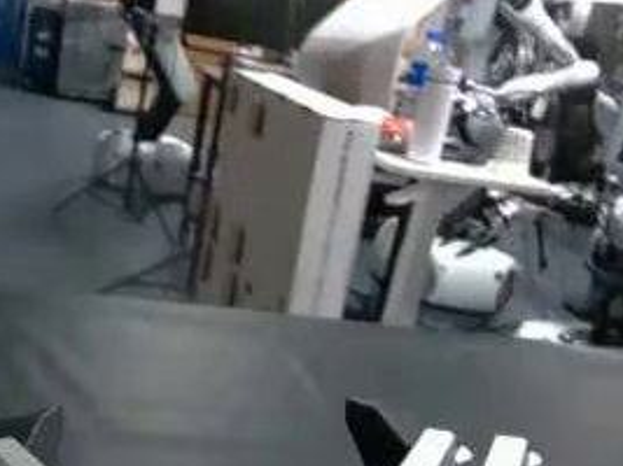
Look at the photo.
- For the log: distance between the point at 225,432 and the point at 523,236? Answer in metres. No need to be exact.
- 4.08 m
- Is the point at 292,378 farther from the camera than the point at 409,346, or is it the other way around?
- The point at 409,346
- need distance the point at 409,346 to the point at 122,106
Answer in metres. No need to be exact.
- 5.52 m
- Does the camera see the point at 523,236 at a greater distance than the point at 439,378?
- Yep
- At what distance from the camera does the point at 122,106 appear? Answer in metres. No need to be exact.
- 5.86 m
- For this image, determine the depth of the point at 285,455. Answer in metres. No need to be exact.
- 0.48 m
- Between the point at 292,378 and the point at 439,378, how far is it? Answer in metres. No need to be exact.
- 0.13 m
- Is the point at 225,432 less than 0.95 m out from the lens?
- Yep
